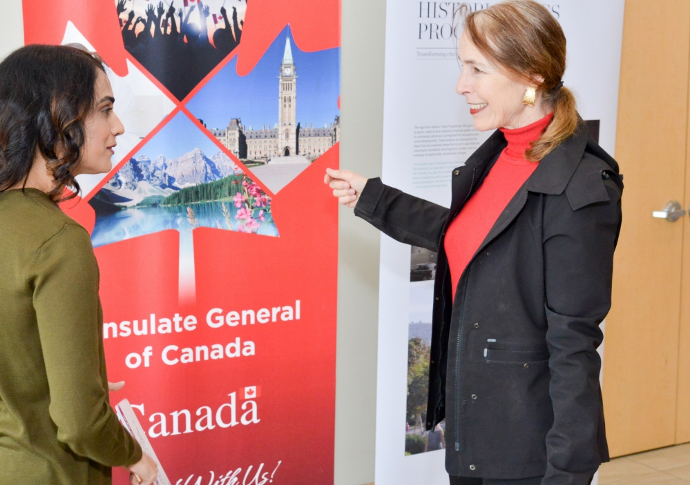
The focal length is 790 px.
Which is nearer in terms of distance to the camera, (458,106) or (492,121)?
(492,121)

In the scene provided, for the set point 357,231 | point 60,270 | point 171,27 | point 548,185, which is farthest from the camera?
point 357,231

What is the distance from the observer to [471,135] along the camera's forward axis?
97.1 inches

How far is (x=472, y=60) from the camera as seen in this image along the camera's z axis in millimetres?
1711

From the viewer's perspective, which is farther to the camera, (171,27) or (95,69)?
(171,27)

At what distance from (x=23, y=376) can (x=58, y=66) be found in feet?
1.72

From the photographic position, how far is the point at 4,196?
50.5 inches

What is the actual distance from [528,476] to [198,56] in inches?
55.4

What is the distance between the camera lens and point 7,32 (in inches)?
94.5

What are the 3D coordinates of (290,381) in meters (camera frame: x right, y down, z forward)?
(-0.17, 0.44, 2.47)

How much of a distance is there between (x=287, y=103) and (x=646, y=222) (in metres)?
2.16

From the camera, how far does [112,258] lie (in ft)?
7.11

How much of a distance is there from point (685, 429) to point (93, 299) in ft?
12.0

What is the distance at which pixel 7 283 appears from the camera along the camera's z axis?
4.03ft

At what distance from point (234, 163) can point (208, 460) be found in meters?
0.90

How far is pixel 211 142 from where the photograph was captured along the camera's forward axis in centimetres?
228

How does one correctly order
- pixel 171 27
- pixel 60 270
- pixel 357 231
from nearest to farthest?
pixel 60 270 < pixel 171 27 < pixel 357 231

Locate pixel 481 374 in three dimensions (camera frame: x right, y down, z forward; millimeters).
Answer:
(286, 278, 1666)

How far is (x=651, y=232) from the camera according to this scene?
150 inches

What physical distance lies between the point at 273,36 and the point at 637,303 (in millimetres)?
2384

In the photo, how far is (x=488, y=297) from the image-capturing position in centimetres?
164

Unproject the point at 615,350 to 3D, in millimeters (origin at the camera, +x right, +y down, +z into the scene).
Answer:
(1285, 518, 3799)
